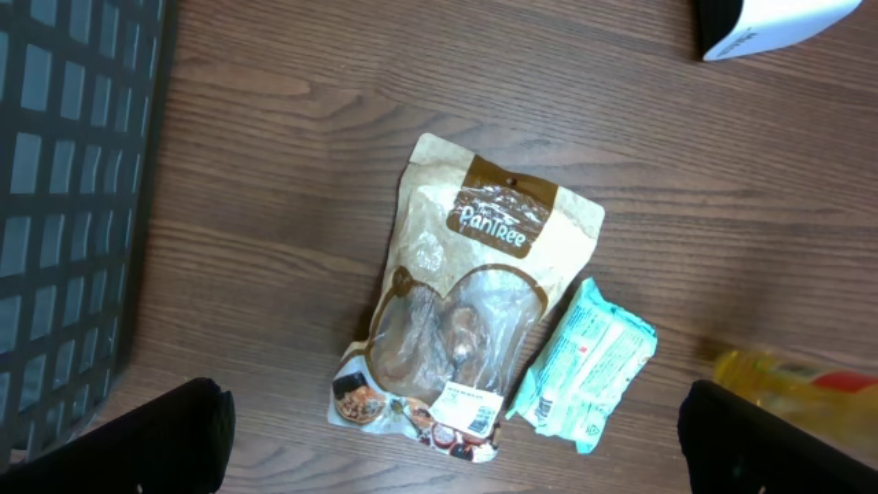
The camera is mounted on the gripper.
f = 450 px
16 centimeters forward along the gripper axis — would that still leave it short of the brown snack bag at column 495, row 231? Write 1 for yes and 0 for no. Answer: 1
At what distance from the camera does the teal packet appear (cm)? Answer: 33.8 centimeters
right of the claw: the teal packet? Write 1 for yes and 0 for no. Answer: 1
Relative to my fingertips, how far to the side is the brown snack bag (cm)? Answer: Right: 4.1 centimeters
